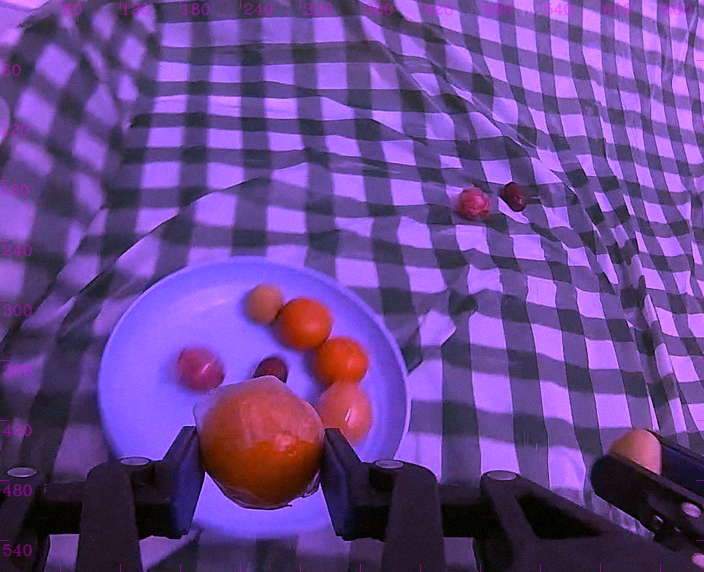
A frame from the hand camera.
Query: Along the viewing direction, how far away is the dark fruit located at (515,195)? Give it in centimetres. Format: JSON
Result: {"answer_cm": 53.0}
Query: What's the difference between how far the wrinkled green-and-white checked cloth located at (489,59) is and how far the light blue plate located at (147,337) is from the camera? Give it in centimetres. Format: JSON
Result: {"answer_cm": 27.5}
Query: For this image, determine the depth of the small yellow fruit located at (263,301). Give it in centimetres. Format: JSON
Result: {"answer_cm": 35.9}
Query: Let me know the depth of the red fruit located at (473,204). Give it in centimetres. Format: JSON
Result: {"answer_cm": 49.8}
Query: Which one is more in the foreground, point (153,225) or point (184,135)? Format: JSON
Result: {"answer": "point (153,225)"}
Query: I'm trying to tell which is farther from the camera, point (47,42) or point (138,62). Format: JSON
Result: {"answer": "point (138,62)"}
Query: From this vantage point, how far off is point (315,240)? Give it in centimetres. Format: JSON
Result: {"answer_cm": 43.4}
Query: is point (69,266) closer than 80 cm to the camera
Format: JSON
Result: {"answer": true}
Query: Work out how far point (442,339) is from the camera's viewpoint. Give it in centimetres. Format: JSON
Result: {"answer_cm": 39.7}
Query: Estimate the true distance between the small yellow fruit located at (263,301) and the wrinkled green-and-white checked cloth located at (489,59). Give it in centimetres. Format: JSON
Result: {"answer_cm": 45.1}
